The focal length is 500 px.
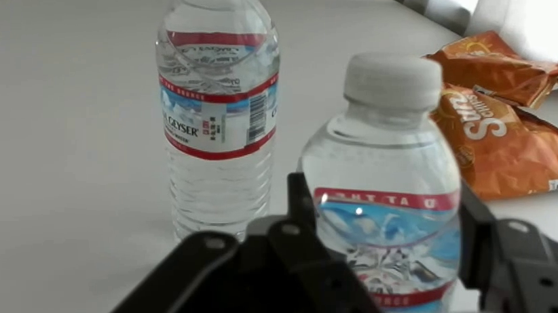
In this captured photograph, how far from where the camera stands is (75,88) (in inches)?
19.68

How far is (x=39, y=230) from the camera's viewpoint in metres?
0.347

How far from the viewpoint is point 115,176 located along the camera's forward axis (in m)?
0.396

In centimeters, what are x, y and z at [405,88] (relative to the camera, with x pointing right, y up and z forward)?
(3.8, 2.0, 14.8)

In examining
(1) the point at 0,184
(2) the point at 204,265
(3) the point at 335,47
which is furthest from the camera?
(3) the point at 335,47

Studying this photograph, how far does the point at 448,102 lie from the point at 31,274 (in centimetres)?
34.0

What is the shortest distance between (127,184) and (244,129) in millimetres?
173

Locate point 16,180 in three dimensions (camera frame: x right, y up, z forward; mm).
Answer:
(-202, -18, 386)

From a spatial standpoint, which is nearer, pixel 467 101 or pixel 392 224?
pixel 392 224

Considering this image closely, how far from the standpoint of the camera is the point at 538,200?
0.396m

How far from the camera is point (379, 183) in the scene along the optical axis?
146 millimetres

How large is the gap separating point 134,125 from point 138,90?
0.065m

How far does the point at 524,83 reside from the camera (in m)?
0.485

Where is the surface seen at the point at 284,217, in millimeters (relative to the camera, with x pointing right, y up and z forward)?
(2, -16, 132)

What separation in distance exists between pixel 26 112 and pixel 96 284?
22.5 cm

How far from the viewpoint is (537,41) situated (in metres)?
0.607

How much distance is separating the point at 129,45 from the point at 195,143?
1.223ft

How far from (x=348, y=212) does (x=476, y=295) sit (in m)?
0.218

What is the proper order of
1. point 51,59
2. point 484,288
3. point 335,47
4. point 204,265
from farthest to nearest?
1. point 335,47
2. point 51,59
3. point 484,288
4. point 204,265

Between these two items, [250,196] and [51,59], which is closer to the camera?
[250,196]

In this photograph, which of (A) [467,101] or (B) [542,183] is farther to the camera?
(A) [467,101]

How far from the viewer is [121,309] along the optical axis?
0.317 ft

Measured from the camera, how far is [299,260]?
0.353 ft
